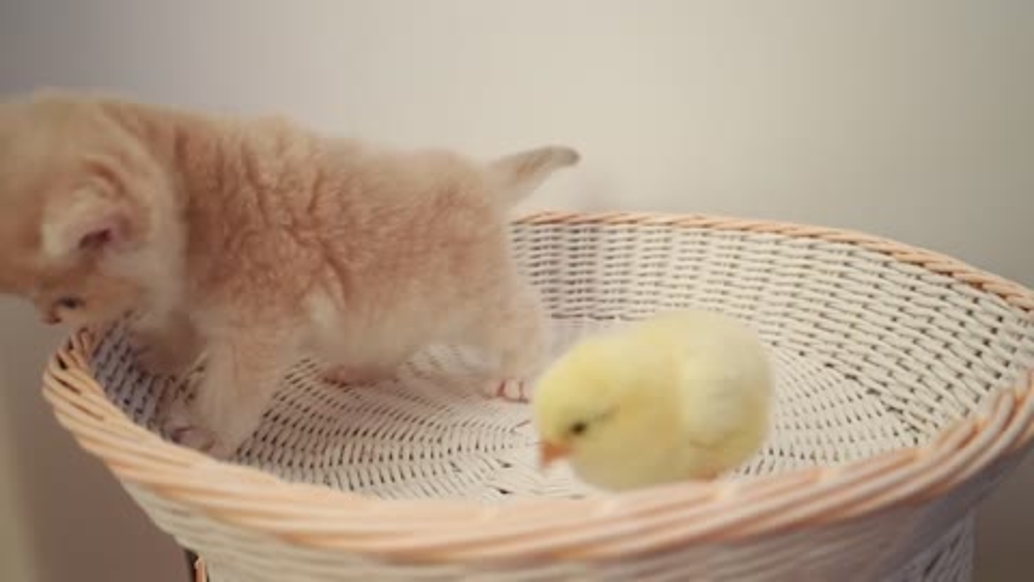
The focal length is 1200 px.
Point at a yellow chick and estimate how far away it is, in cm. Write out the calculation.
Position in the image: (658, 402)
Opposite edges: (537, 427), (770, 376)
Size in the image = √((770 - 537)² + (427 - 376)²) = 239 px
Actual size ≈ 8.0 cm
Depth = focal length × actual size / size in the image = 1200 × 8.0 / 239 = 40.2 cm
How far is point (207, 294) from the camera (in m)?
0.50
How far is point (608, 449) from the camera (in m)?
0.40
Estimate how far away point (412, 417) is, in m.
0.58
